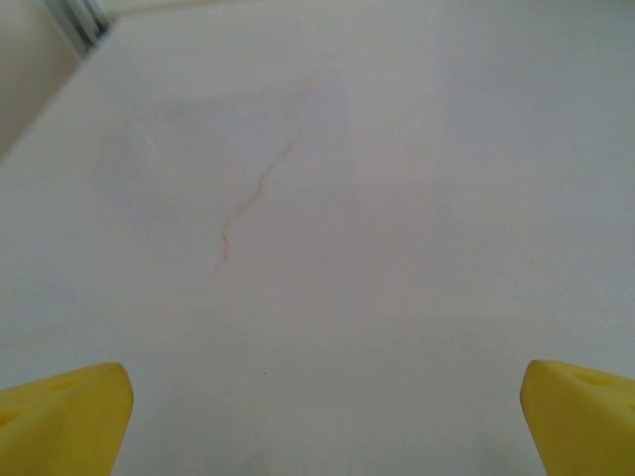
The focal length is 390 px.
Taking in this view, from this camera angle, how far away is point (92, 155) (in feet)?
0.821

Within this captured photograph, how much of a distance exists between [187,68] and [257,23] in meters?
0.080

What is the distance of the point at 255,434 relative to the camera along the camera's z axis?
129 millimetres

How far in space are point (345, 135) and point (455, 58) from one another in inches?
3.83

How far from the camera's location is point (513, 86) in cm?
21.9

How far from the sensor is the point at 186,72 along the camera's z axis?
298mm

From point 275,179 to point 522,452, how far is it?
0.154m

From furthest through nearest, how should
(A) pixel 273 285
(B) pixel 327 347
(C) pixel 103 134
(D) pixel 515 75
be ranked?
1. (C) pixel 103 134
2. (D) pixel 515 75
3. (A) pixel 273 285
4. (B) pixel 327 347

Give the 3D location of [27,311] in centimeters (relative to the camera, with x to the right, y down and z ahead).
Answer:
(-13.5, 3.5, 17.9)

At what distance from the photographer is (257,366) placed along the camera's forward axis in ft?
0.473

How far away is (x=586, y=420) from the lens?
7.1 centimetres

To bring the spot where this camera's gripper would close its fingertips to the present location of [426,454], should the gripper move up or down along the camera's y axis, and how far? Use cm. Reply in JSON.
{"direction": "down", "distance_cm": 3.1}

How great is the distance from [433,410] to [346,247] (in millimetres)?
73

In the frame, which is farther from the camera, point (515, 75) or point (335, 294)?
point (515, 75)

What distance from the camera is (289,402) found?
134 millimetres

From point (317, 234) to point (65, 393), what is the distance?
11.8 cm

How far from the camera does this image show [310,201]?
191mm

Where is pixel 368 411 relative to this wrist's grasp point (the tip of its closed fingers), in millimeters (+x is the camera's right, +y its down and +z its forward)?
(15, 22, 34)

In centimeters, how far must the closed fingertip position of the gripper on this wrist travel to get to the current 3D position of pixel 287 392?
4.9

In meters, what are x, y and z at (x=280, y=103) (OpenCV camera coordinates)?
(-0.024, -0.085, 0.248)

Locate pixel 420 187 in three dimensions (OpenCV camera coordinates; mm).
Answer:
(48, -23, 184)

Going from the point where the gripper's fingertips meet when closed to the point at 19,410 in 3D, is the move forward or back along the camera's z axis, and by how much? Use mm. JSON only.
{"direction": "back", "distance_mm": 23}

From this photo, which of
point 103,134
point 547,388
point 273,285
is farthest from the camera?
point 103,134

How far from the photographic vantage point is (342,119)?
22.7cm

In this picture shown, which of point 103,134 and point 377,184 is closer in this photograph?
point 377,184

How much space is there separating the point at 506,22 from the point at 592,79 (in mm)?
83

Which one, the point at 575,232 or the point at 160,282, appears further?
the point at 160,282
